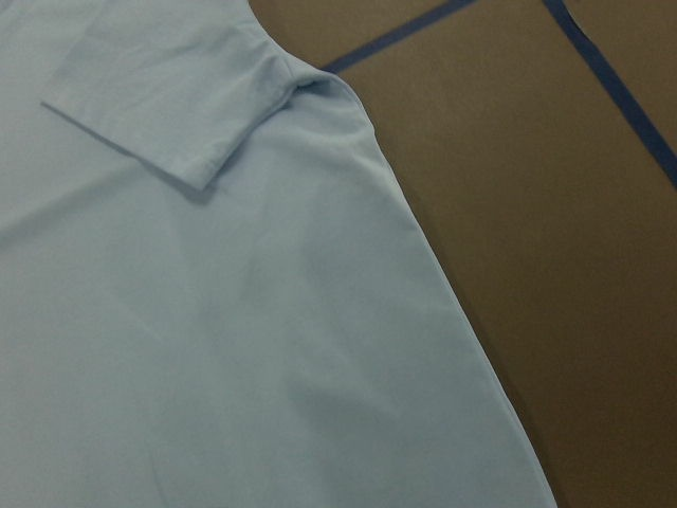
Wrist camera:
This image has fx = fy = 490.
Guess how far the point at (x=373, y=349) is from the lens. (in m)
0.267 m
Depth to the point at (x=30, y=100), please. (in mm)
380 mm
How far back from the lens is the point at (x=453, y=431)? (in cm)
24.7 cm
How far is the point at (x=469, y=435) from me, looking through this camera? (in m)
0.245 m
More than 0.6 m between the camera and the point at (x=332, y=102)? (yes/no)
no
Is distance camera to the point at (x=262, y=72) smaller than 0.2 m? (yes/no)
no
